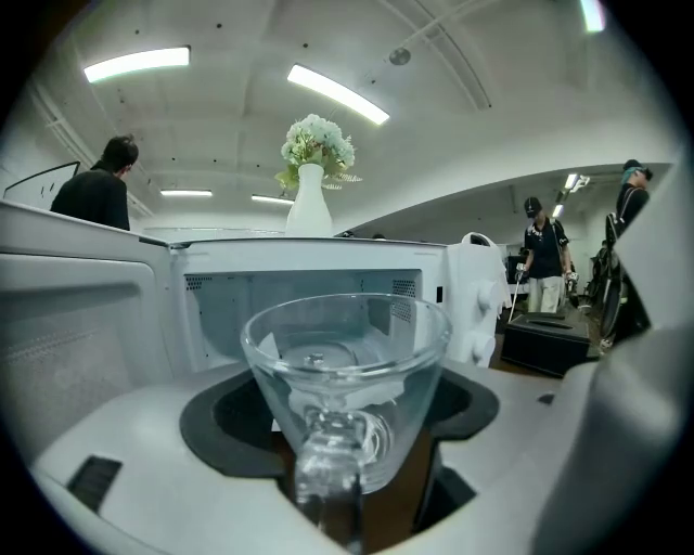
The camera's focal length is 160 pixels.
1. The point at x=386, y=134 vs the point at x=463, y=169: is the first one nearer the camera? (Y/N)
N
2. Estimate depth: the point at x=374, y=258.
Approximately 0.18 m.
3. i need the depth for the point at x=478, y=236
I'd estimate 0.64 m.
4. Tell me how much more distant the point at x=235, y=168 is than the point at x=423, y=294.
My estimate is 3.12 m.
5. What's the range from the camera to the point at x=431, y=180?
Somewhere near 2.52 m.
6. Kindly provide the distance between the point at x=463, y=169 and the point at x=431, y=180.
About 0.61 m, straight-line.
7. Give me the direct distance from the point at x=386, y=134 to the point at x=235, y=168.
My estimate is 3.77 m.
